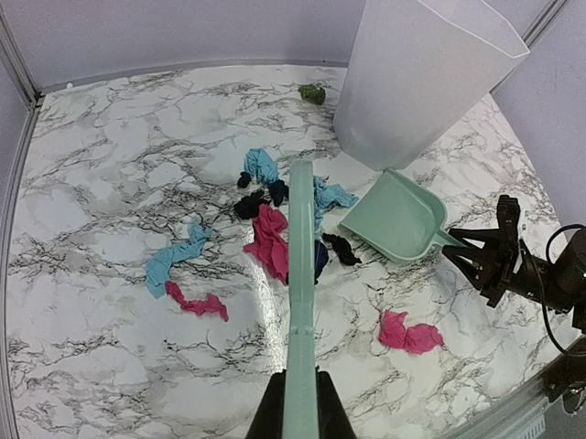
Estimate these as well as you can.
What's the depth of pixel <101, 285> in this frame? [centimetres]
approximately 34.0 cm
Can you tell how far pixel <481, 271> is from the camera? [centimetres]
approximately 35.5 cm
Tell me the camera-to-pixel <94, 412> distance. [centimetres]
approximately 27.4 cm
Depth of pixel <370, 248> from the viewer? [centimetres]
approximately 43.9 cm
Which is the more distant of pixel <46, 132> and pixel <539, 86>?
pixel <539, 86>
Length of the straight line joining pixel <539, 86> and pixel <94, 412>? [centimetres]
approximately 114.2 cm
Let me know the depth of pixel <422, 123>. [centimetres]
approximately 37.1 cm
